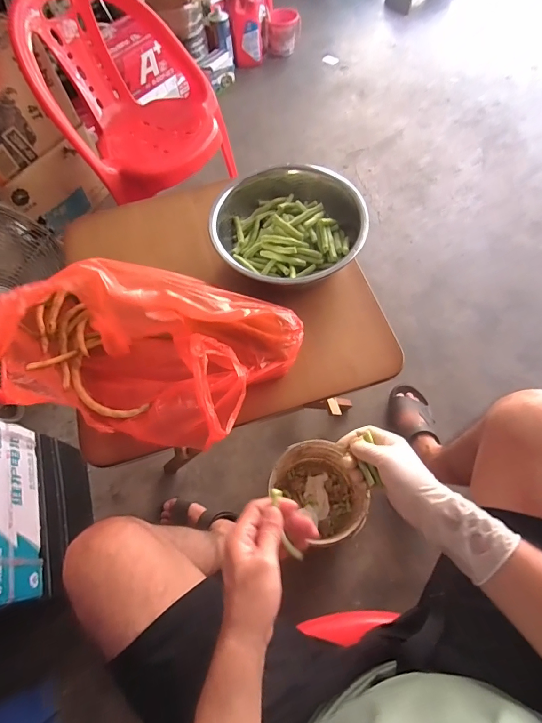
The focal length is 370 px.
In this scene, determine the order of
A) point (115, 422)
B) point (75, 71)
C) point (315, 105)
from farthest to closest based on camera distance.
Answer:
point (315, 105), point (75, 71), point (115, 422)

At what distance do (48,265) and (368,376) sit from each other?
879 mm

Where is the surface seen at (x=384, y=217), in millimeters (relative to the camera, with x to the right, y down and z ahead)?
(395, -503, 1302)

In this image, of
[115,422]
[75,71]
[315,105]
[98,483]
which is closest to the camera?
[115,422]

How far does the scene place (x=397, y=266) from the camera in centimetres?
127.7

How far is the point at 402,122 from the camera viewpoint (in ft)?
5.179

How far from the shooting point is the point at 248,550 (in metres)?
0.380

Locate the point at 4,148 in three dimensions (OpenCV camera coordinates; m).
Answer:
(-0.769, -0.614, 1.079)

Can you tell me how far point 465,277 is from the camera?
1.269 meters

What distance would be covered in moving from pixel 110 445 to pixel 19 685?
0.642 m

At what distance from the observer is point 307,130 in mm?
1556

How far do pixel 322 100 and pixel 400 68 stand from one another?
0.551 meters

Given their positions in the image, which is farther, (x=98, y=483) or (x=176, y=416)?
(x=98, y=483)

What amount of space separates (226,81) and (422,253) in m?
1.300

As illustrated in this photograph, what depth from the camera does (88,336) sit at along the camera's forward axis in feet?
1.764

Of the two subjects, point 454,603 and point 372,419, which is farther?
point 372,419

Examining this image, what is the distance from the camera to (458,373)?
1.006 meters

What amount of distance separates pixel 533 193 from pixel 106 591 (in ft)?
5.547

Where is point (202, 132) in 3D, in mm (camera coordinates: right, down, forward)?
(-203, -677, 1106)

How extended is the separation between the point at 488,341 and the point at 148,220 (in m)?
0.942

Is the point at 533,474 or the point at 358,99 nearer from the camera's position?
the point at 533,474

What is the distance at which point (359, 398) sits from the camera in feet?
3.372

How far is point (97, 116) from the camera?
111.8 cm
